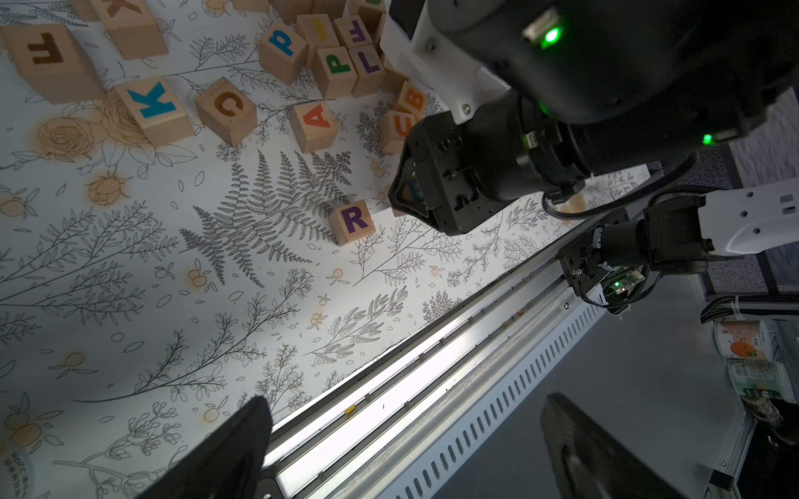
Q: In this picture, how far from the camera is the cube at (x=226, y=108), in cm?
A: Roughly 21.3 centimetres from the viewpoint.
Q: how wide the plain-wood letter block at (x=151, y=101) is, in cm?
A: I'd estimate 3.0 centimetres.
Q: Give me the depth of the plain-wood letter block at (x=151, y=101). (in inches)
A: Its depth is about 7.6 inches.
